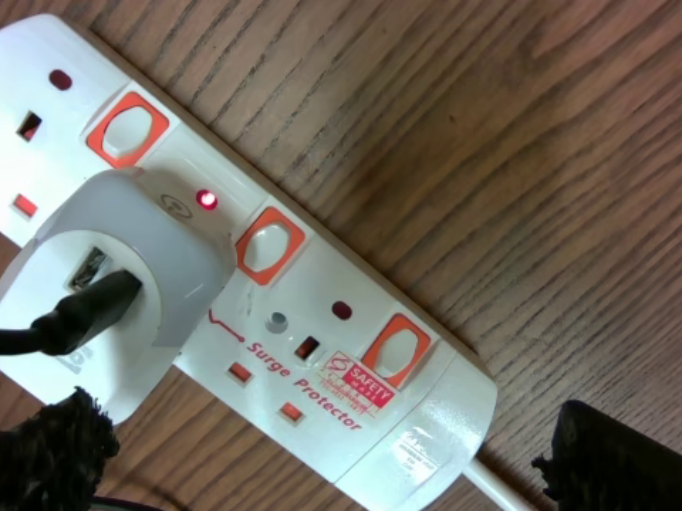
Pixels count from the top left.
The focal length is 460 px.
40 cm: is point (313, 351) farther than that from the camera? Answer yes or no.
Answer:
No.
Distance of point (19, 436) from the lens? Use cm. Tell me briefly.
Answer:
Point (19, 436) sits 7.1 cm from the camera.
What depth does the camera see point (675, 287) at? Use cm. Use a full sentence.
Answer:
From the viewpoint of this photo, point (675, 287) is 16.7 cm away.
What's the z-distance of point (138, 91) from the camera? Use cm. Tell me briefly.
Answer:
The distance between the lens and point (138, 91) is 13.7 cm.
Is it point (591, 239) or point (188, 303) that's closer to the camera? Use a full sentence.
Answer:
The nearer to the camera, of point (591, 239) and point (188, 303), is point (188, 303).
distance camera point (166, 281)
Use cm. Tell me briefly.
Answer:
The camera depth at point (166, 281) is 11.1 cm.
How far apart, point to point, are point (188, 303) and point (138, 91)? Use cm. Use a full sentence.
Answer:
In the real scene, point (188, 303) and point (138, 91) are separated by 6.9 cm, point to point.
